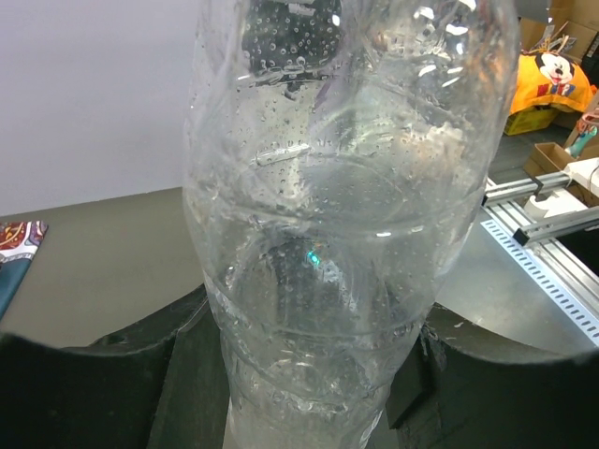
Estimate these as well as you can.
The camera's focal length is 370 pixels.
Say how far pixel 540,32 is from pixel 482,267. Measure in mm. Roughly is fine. approximately 2631 millimeters
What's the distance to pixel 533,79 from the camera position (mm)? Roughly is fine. approximately 2234 millimeters
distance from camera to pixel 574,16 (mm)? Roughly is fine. approximately 2387 millimeters
